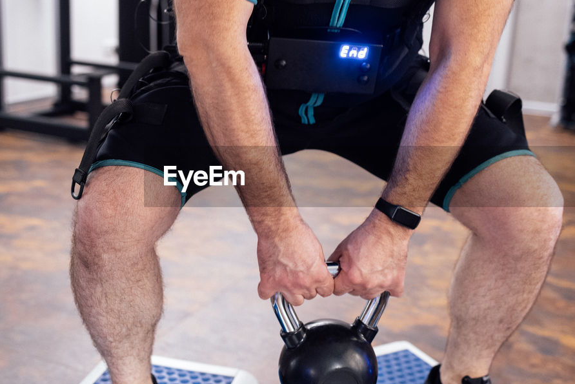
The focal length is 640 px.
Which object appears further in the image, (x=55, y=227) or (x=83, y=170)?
(x=55, y=227)

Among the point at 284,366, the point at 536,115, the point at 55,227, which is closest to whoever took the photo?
the point at 284,366

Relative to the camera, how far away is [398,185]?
1.03 m

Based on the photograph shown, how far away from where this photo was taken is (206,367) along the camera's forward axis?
4.41 feet

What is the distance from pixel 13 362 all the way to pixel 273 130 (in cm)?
92

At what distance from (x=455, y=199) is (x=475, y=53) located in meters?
0.27

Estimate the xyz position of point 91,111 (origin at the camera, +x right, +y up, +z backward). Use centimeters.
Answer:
(-108, 45, -351)

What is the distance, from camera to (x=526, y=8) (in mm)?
5627

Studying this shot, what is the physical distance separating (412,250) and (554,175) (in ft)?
5.37

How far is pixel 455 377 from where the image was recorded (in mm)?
1217

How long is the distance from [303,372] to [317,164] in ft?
8.66

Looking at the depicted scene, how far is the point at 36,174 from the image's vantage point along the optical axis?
3.01m

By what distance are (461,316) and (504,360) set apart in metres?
0.52

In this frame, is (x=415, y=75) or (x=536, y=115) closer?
(x=415, y=75)

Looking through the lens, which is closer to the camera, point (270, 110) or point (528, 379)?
point (270, 110)

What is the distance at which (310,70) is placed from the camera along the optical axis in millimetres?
1108

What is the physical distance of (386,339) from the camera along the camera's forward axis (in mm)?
1703

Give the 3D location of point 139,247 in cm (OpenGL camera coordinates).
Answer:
(-24, -9, -103)

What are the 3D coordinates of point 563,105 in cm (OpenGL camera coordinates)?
(212, 67, -501)

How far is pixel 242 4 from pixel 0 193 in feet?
6.91

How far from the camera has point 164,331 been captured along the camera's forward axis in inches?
66.1

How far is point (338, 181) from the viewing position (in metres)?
3.24

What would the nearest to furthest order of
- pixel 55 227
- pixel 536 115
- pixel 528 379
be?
pixel 528 379, pixel 55 227, pixel 536 115
